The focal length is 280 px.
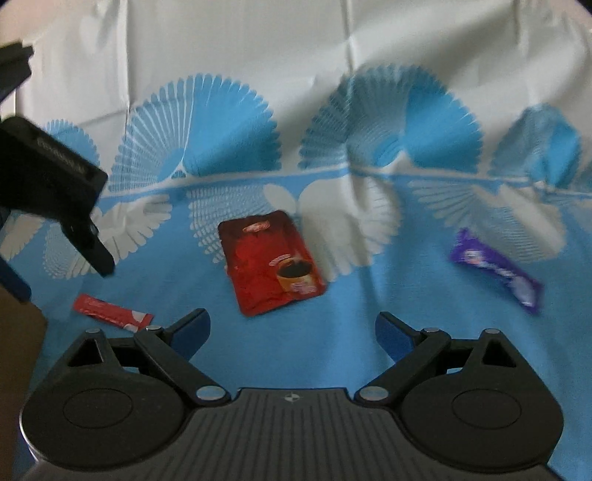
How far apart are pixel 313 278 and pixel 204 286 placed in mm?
101

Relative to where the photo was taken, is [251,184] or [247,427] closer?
[247,427]

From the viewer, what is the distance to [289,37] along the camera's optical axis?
279 mm

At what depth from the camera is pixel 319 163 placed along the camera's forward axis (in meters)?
0.342

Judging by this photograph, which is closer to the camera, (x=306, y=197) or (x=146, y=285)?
(x=146, y=285)

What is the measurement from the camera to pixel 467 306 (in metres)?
0.207

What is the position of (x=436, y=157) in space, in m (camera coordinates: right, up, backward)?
(0.198, 0.125, -0.334)

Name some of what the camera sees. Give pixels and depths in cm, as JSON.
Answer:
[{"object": "purple chocolate bar", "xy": [497, 272], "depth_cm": 21.5}, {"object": "red coffee sachet", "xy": [269, 262], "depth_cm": 25.4}, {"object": "cloth", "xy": [296, 351], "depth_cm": 19.8}]

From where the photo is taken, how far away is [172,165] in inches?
13.32

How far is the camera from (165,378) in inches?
2.50

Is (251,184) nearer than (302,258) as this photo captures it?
No

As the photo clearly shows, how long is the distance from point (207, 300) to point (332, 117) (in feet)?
0.844

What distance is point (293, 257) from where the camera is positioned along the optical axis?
25.8cm

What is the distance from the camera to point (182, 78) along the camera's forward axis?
303 millimetres

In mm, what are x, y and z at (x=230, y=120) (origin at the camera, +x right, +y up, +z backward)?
(-80, 162, -318)

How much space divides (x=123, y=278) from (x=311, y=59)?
0.342 m

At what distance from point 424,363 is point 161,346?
0.080 meters

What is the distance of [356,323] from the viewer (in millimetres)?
210
